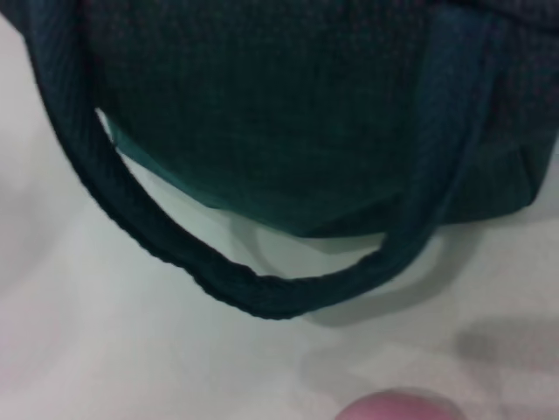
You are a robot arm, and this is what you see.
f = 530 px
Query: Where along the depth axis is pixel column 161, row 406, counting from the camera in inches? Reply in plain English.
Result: Measured from the camera, pixel column 161, row 406 is 9.9 inches away.
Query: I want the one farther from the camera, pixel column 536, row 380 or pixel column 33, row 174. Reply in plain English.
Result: In terms of distance to the camera, between pixel column 536, row 380 and pixel column 33, row 174 the larger belongs to pixel column 33, row 174.
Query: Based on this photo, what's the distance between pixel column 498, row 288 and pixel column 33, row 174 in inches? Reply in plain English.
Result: Going straight from pixel column 498, row 288 to pixel column 33, row 174 covers 10.7 inches.
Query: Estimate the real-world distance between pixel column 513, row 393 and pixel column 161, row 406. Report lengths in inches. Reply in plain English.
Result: From pixel column 513, row 393 to pixel column 161, row 406 it is 6.4 inches.
